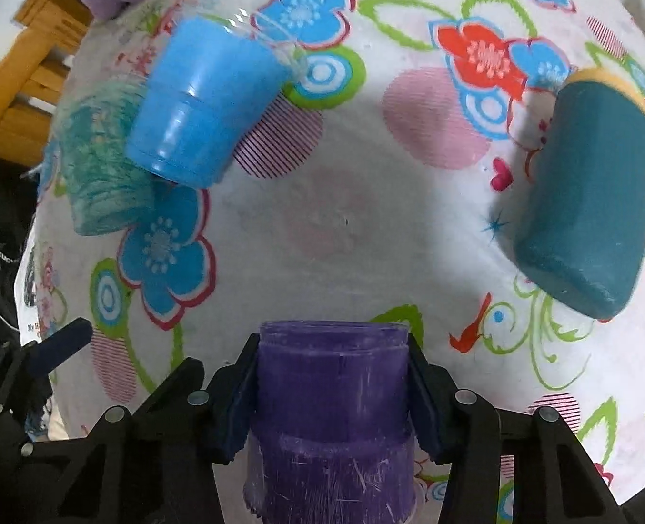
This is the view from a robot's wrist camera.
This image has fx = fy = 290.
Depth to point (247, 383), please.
The depth is 8.6 cm.

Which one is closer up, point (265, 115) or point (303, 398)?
Point (303, 398), I think.

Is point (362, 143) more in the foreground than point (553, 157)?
no

